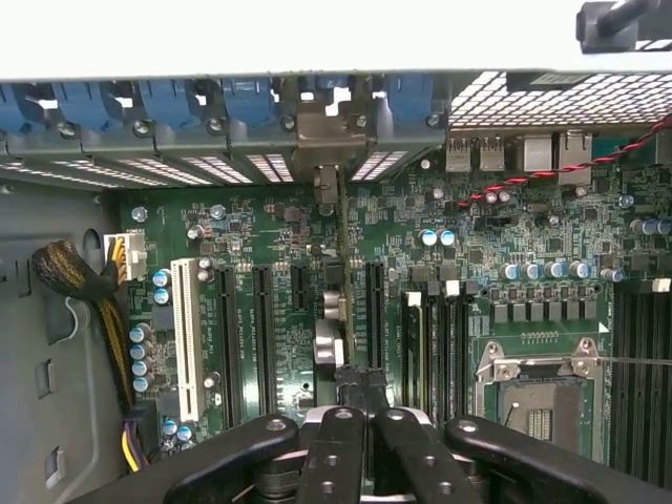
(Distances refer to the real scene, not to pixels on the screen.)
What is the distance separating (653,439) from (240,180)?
0.28m

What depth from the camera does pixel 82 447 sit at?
0.625ft

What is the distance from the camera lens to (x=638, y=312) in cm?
23.4

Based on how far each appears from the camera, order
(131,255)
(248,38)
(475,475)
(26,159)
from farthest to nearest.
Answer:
(131,255) > (26,159) > (475,475) > (248,38)

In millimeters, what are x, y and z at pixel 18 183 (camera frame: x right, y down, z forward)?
(-119, -28, 154)

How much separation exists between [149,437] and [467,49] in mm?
230

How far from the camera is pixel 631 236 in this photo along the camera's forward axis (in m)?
0.23

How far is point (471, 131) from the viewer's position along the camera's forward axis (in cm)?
19.7

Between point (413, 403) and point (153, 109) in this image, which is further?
point (413, 403)

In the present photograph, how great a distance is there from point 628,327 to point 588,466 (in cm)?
19.4

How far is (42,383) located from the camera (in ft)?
0.54

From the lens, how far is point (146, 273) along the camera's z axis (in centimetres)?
22.3

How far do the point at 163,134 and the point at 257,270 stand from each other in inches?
4.66

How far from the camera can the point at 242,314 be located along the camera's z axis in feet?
0.75

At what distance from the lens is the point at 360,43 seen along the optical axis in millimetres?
74

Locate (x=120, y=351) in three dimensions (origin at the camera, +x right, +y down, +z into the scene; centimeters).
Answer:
(-11.3, 5.0, 21.6)

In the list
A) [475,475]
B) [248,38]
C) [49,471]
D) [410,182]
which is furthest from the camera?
[410,182]

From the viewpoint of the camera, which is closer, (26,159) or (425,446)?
(425,446)

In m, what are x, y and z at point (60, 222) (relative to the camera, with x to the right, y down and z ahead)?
(-0.120, -0.015, 0.179)

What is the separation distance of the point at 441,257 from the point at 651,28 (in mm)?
159

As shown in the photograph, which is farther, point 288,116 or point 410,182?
point 410,182

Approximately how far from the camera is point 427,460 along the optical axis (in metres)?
0.09

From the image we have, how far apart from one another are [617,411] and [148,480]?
10.35 inches
